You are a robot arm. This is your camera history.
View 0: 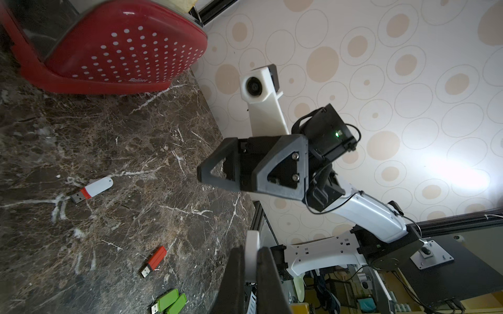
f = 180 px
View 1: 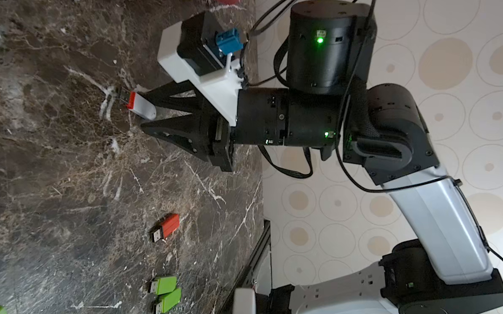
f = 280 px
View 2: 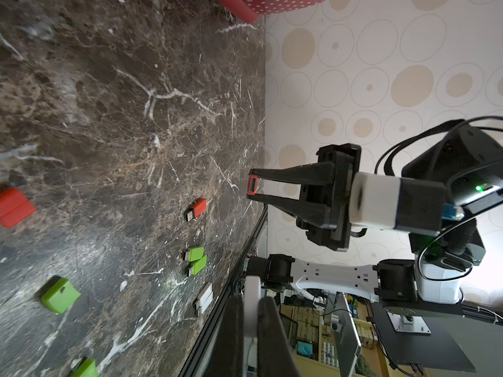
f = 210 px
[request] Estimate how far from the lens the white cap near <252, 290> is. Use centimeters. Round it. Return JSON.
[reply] {"value_cm": 10}
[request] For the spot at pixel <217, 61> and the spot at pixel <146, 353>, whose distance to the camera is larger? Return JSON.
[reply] {"value": "spot at pixel <217, 61>"}
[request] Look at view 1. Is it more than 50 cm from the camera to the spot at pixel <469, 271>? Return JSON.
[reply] {"value": false}
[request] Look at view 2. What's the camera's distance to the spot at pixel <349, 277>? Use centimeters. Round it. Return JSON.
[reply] {"value_cm": 53}
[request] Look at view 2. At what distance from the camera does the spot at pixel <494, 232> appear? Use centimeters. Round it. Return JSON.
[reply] {"value_cm": 69}
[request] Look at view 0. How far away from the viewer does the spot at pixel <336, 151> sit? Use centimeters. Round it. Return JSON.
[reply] {"value_cm": 26}
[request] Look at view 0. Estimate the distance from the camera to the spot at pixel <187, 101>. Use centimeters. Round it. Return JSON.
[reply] {"value_cm": 56}
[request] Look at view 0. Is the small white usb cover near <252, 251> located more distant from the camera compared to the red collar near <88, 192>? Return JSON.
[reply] {"value": false}
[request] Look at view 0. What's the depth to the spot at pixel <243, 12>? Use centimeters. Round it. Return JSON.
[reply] {"value_cm": 62}
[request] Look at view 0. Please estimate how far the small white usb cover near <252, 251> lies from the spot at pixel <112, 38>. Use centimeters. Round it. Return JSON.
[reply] {"value_cm": 28}
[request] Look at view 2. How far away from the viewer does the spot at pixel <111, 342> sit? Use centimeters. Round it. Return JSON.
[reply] {"value_cm": 21}
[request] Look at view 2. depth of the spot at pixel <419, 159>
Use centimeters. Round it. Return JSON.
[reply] {"value_cm": 22}
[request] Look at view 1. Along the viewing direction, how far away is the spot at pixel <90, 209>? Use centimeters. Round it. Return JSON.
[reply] {"value_cm": 25}
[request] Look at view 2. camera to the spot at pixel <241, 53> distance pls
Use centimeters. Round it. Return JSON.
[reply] {"value_cm": 46}
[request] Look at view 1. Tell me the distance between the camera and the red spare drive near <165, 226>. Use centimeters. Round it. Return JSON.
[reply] {"value_cm": 35}
